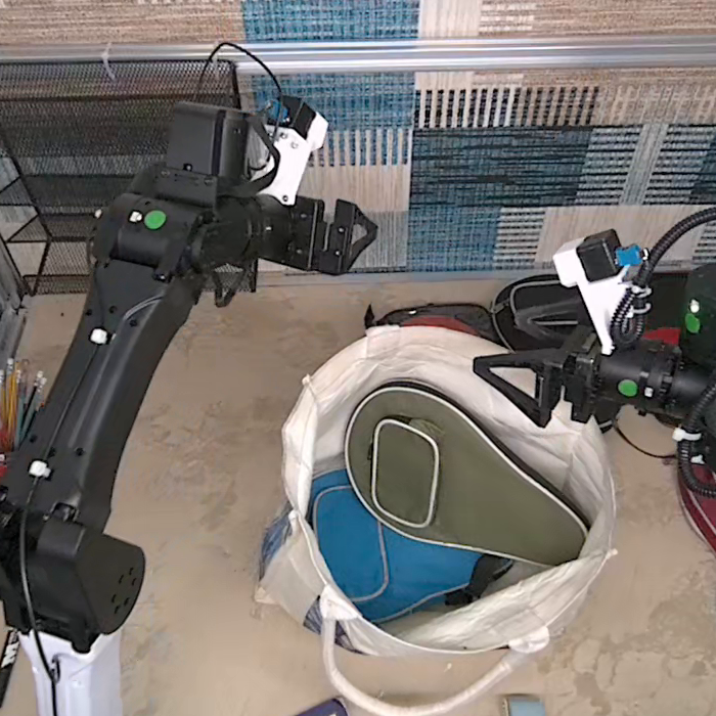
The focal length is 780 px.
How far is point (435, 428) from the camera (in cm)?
81.3
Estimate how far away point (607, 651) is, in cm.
86.2
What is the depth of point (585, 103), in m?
1.05
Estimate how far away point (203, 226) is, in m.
0.57
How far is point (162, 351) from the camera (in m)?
0.56
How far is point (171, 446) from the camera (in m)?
1.04
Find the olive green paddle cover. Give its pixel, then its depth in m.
(427, 471), 0.832 m
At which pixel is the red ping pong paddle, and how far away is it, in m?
(423, 321), 1.152 m
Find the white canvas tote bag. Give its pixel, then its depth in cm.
(504, 401), 65.5 cm
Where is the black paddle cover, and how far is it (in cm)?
(537, 312), 72.2 cm
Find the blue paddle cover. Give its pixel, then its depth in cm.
(388, 574), 87.9 cm
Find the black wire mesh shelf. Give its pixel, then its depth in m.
(57, 140), 1.075 m
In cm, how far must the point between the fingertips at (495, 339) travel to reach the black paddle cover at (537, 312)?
5.2
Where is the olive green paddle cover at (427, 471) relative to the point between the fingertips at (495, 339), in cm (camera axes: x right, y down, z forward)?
-5.0, 13.9, 12.8
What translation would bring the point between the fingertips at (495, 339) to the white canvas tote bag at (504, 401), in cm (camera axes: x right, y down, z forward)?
-0.1, 5.4, -4.9
